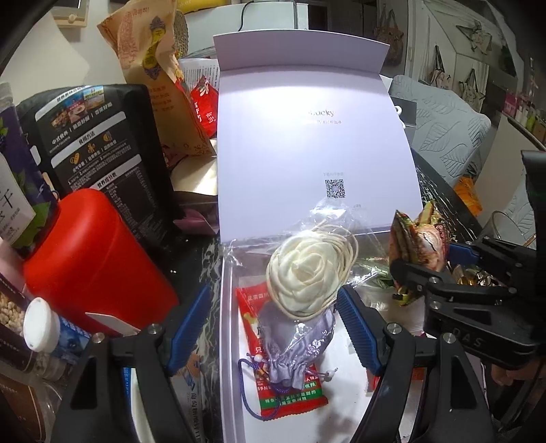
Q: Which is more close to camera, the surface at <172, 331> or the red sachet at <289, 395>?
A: The surface at <172, 331>
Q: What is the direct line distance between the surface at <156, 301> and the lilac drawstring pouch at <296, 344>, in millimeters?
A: 122 mm
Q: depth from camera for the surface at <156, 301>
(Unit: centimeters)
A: 15.5 cm
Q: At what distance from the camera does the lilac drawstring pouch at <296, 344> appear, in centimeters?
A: 13.1 cm
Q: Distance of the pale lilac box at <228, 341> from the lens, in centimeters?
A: 14.8 cm
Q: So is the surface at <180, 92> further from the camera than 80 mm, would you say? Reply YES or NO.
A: YES
